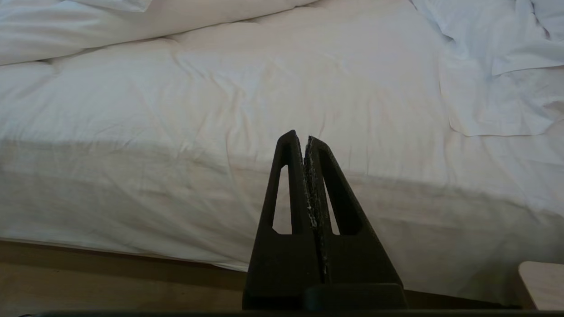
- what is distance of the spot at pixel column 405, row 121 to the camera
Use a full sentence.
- From where the picture was taken, the spot at pixel column 405, row 121 is about 37.5 cm away.
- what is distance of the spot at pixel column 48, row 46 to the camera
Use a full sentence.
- From where the picture was taken, the spot at pixel column 48, row 46 is about 46.9 cm away.
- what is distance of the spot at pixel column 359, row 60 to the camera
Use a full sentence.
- From where the picture was taken, the spot at pixel column 359, row 60 is about 49.6 cm away.
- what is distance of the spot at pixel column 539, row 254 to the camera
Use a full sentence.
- From where the picture was taken, the spot at pixel column 539, row 254 is about 36.1 cm away.
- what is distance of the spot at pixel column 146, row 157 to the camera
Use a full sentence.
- From where the picture was taken, the spot at pixel column 146, row 157 is about 37.6 cm away.
